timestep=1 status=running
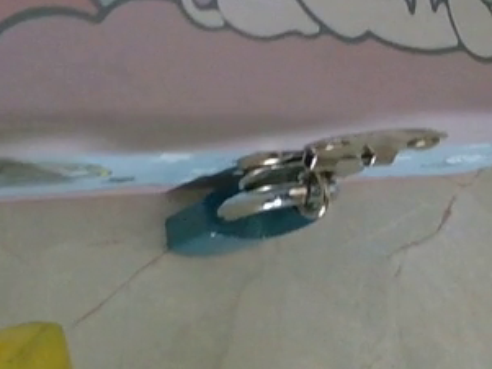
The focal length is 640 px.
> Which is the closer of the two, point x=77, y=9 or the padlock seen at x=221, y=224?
Point x=77, y=9
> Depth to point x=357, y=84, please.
7.7 cm
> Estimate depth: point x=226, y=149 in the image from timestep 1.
8.4 cm
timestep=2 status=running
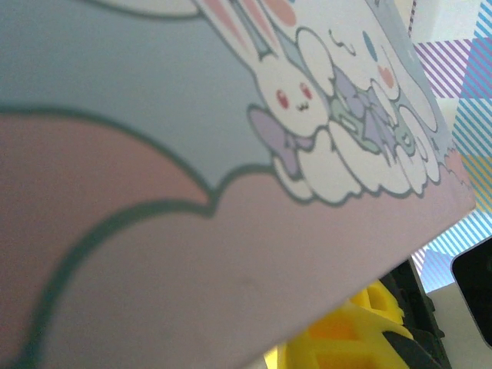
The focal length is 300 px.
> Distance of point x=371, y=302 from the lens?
13.1 cm
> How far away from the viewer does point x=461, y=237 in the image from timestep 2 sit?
50.6 cm
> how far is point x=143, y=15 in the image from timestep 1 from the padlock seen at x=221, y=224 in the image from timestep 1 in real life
5.9 cm
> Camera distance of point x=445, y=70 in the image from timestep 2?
48.6 cm
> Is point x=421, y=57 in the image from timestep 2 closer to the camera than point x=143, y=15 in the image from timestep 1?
No
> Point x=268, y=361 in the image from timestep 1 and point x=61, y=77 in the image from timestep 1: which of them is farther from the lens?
Point x=268, y=361 in the image from timestep 1
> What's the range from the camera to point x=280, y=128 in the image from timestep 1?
7.5 cm
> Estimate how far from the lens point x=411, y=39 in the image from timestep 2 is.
51.0 cm
